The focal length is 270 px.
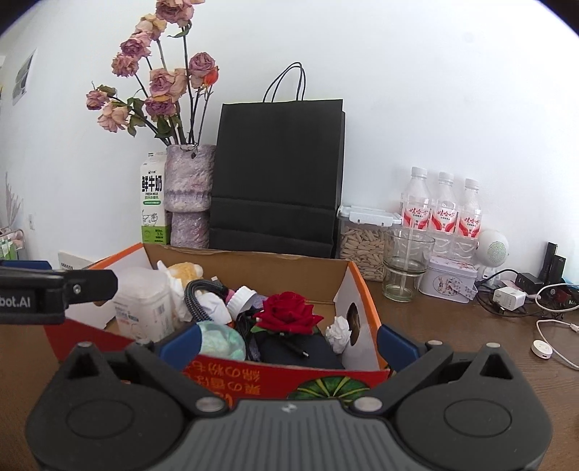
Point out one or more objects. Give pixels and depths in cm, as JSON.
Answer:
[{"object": "red rose", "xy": [288, 314], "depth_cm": 23.2}, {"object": "worktop", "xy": [452, 326], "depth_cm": 34.6}]

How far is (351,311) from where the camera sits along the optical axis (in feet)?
0.985

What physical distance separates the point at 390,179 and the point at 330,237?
200 mm

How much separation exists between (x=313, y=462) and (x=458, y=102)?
26.12 inches

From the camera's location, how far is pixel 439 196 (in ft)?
1.570

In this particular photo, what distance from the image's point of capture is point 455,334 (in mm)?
323

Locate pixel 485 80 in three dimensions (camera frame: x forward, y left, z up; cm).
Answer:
(38.8, -45.2, 42.0)

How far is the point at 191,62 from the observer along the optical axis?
1.240 ft

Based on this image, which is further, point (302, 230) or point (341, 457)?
point (302, 230)

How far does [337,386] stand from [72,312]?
0.929 ft

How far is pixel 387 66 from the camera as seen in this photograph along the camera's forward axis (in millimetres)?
451

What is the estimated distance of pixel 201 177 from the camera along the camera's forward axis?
0.532 meters

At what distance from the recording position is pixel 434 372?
68mm

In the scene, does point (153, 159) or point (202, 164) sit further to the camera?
point (153, 159)

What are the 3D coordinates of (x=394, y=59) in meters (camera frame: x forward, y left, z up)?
(0.440, -0.230, 0.449)

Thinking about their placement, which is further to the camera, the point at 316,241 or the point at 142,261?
the point at 316,241

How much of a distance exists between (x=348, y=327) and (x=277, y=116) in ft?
1.296

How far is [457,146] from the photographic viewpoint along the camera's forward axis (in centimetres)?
46.6
